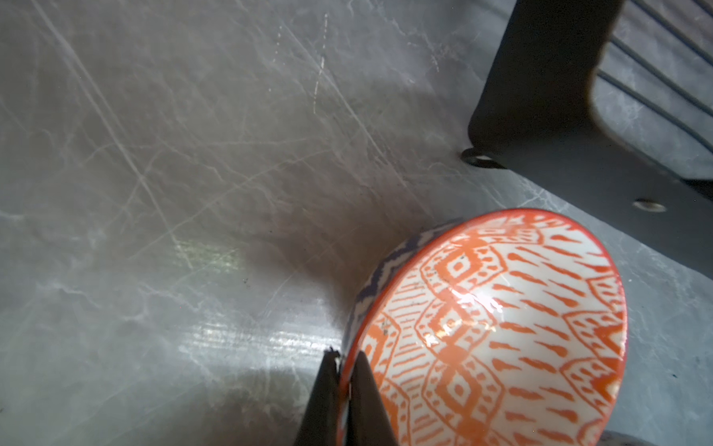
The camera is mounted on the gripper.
the orange-patterned bowl near column 493, row 331-the rack near column 547, row 87 closer to camera:
rack
the point at column 282, row 371-the point at column 549, row 59 closer to camera:
point at column 549, row 59
the point at column 523, row 389-the point at column 620, row 299 closer to camera:
point at column 620, row 299
the point at column 248, row 176 z-depth (cm):
12.0
direct distance the orange-patterned bowl near column 493, row 331–the point at column 144, row 156 (cm):
17.4
camera-to-point at column 32, row 70 distance (cm):
9.6
the point at column 144, row 156 depth (cm):
10.9
measured distance the point at column 282, row 371 to the rack near column 547, row 87 (cm):
15.5
